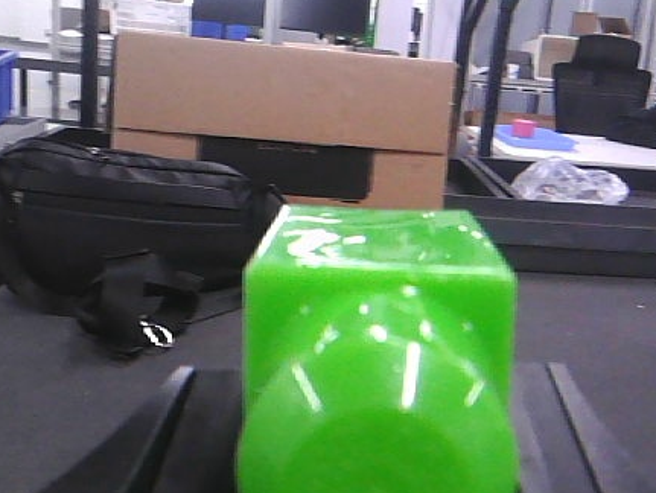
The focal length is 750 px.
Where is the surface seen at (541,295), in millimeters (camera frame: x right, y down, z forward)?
(281, 65, 984)

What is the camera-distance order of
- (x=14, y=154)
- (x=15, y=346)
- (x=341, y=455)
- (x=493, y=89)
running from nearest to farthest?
1. (x=341, y=455)
2. (x=15, y=346)
3. (x=14, y=154)
4. (x=493, y=89)

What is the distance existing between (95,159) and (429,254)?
0.82 m

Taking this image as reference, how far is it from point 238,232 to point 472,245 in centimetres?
80.8

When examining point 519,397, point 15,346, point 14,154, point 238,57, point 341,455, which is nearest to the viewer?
point 341,455

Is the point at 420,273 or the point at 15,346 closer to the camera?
the point at 420,273

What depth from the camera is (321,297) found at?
0.09m

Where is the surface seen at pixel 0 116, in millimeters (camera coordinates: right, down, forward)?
(-740, -297, 1725)

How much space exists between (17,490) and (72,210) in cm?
36.8

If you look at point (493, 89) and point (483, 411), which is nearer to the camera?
point (483, 411)

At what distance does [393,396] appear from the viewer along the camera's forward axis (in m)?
0.08

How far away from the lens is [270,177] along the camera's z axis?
1.02 m

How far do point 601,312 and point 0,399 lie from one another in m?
0.69

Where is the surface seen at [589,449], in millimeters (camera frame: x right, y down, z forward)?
(31, 24, 90)

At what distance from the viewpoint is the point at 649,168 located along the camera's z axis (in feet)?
7.05

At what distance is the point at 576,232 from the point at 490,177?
0.79 meters

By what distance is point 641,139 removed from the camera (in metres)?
2.61

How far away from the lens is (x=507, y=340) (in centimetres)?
9.2

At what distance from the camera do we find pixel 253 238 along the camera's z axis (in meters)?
0.90

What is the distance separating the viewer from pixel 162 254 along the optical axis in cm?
86.9

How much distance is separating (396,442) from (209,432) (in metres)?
0.03

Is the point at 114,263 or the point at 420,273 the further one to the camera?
the point at 114,263

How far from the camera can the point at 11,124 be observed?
175.4 centimetres
